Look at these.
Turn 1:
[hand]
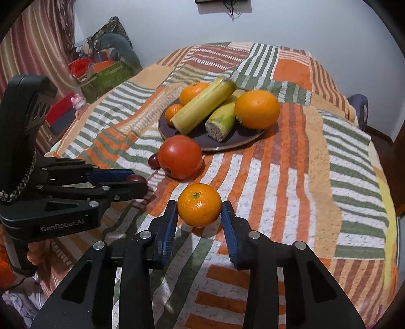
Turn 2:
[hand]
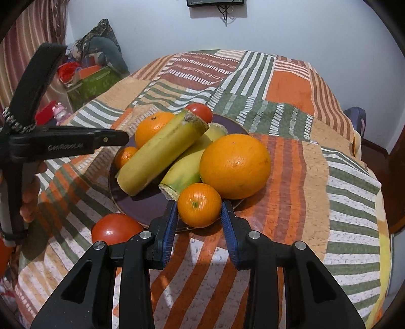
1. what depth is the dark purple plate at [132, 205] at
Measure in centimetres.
16.1 cm
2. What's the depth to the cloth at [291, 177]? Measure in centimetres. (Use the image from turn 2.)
15.5 cm
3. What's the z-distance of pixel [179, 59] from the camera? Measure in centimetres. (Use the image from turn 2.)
38.0 cm
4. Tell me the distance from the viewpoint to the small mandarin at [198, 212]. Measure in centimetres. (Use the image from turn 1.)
10.5 cm
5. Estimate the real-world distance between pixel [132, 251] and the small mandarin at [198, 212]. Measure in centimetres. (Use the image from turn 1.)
5.5 cm
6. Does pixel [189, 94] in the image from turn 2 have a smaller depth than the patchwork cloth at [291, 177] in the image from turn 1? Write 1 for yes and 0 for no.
0
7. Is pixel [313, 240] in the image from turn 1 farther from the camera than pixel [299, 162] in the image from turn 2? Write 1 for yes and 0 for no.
0
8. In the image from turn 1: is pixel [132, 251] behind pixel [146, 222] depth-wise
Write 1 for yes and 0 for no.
0
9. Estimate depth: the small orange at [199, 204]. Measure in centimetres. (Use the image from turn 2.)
11.0 cm
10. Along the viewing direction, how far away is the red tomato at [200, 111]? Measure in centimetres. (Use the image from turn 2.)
20.1 cm
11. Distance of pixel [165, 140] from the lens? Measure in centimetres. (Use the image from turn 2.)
14.2 cm
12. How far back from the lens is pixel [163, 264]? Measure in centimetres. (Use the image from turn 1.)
6.4 cm
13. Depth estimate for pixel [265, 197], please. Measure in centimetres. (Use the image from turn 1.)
14.3 cm
